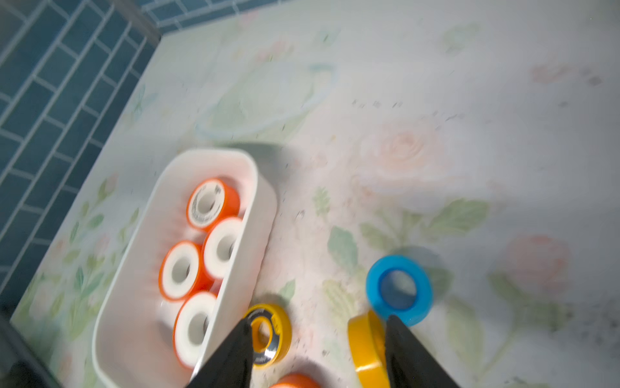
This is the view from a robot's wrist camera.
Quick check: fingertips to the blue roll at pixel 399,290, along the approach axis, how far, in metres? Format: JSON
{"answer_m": 0.09}

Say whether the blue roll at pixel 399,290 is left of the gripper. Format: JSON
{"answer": false}

